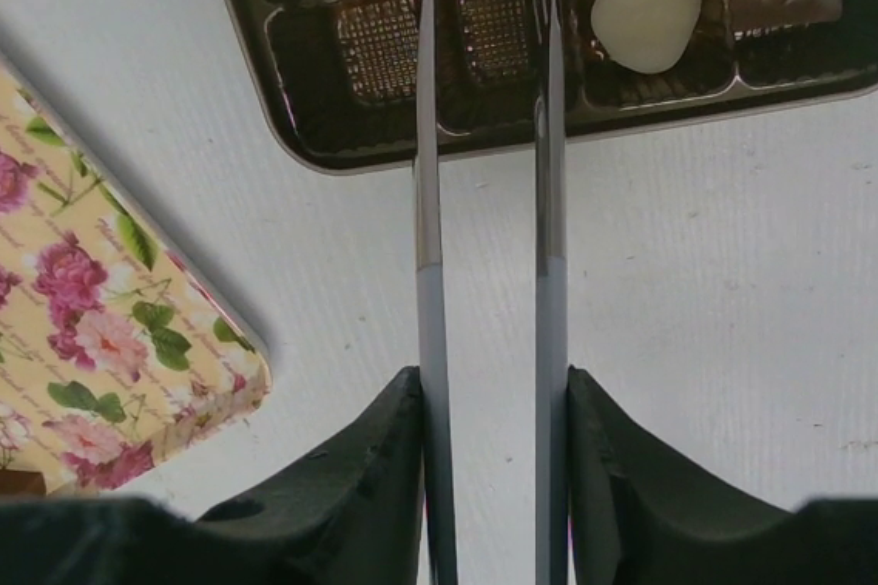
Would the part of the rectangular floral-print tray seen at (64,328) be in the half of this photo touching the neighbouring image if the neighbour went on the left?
yes

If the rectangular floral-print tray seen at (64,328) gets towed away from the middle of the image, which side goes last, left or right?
right

